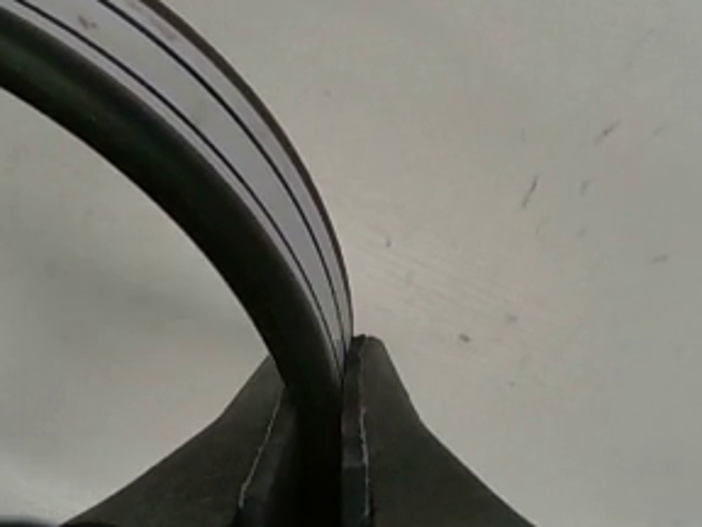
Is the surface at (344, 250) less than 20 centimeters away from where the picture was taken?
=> Nope.
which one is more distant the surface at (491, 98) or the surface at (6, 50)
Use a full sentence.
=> Comparing the surface at (6, 50) and the surface at (491, 98), the more distant object is the surface at (491, 98).
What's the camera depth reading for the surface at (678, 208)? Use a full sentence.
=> Relative to the camera, the surface at (678, 208) sits at a depth of 41.4 centimeters.
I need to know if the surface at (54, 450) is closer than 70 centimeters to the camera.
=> Yep.
